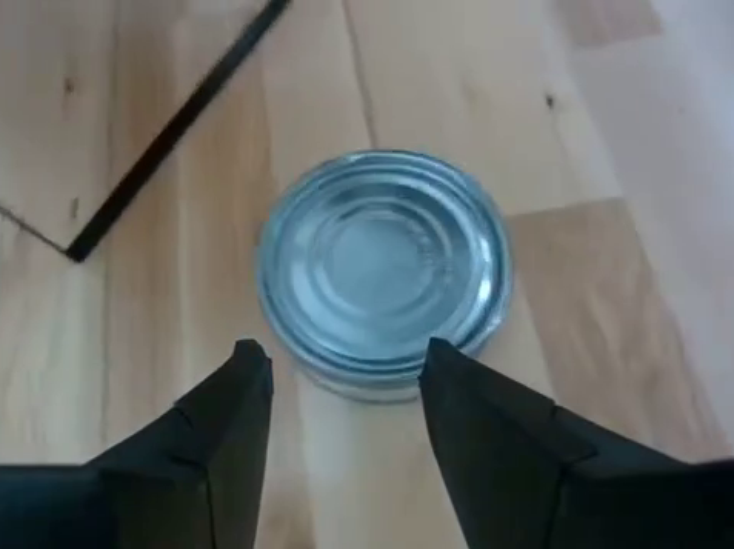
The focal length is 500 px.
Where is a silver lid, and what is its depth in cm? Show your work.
Position in the image: (385, 268)
Opposite edges: (282, 341), (489, 196)
Span in pixels = sqrt((489 - 282)^2 + (341 - 196)^2) = 253 px
Real span ≈ 8.3 cm
Distance from the camera = focal length * real span / span in pixels = 500 * 8.3 / 253 = 16.4 cm
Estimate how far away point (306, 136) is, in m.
0.223
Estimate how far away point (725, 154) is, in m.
0.189
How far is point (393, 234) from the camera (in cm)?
16.6
